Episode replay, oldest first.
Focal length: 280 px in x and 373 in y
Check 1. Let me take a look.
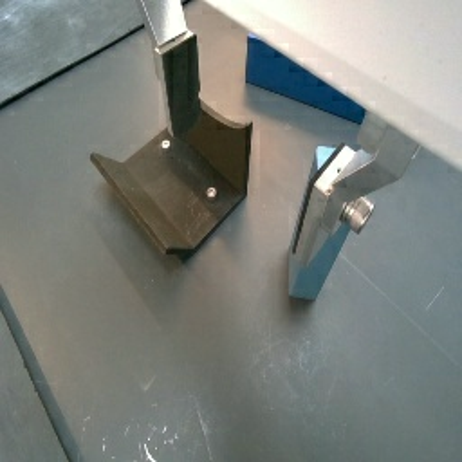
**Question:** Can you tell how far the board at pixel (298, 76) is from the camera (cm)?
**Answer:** About 35.4cm

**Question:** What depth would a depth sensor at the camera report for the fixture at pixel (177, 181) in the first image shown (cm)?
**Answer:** About 30.3cm

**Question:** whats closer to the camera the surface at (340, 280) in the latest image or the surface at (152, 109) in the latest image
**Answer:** The surface at (340, 280) in the latest image

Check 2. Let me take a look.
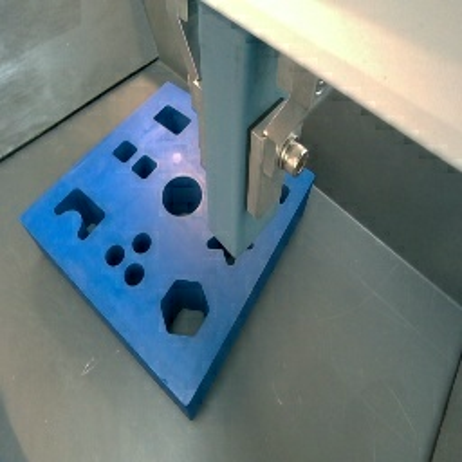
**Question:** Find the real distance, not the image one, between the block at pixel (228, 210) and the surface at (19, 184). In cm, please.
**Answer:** About 36.0cm

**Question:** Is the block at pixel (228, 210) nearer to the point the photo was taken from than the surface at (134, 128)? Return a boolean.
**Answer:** True

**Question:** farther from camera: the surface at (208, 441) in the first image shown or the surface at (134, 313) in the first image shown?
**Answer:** The surface at (134, 313) in the first image shown

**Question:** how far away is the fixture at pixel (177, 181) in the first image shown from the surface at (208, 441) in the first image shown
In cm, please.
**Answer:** About 18.8cm

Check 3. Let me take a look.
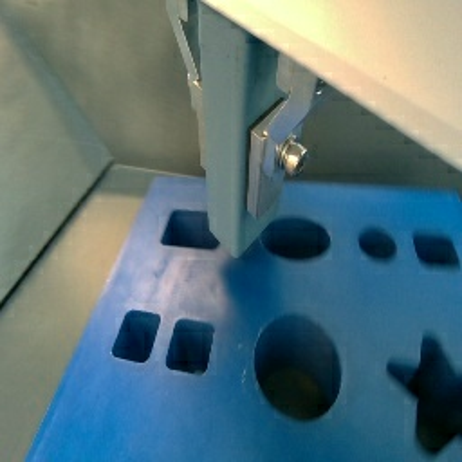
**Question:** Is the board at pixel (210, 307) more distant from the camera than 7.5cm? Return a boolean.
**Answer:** True

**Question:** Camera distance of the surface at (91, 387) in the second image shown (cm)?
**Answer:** About 26.4cm

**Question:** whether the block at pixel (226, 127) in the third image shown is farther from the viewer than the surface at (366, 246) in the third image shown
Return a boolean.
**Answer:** False

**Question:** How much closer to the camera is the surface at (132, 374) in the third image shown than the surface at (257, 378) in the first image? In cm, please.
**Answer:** 7.7cm

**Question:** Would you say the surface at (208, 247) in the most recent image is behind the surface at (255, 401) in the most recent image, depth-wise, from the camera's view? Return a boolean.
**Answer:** True

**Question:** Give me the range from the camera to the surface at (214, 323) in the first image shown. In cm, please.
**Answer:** About 24.3cm

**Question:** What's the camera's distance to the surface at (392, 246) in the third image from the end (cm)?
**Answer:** About 27.8cm

